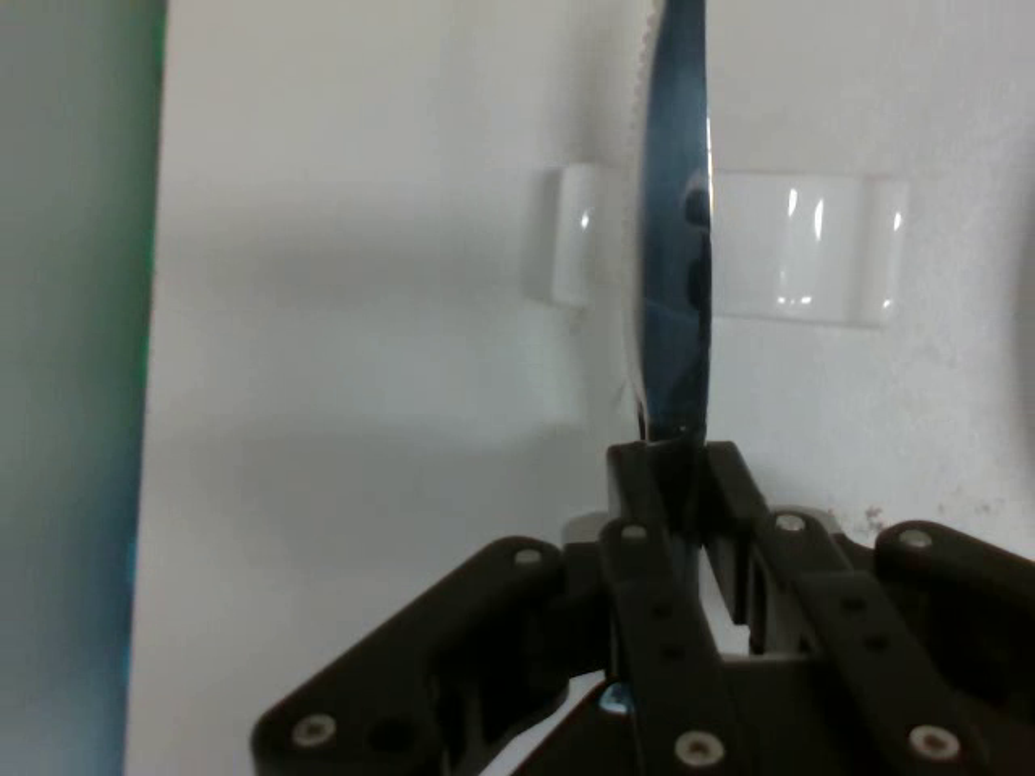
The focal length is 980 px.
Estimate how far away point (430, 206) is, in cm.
24.7
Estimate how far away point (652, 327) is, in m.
0.181
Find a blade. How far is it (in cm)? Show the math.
Pixel: (675, 243)
Endpoints: (641, 220), (710, 220)
Size in pixels = 710 - 641 = 69 px
Actual size ~ 1.2 cm
Depth = focal length * actual size / size in pixels = 980 * 1.2 / 69 = 17.0 cm
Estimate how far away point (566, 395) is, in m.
0.246
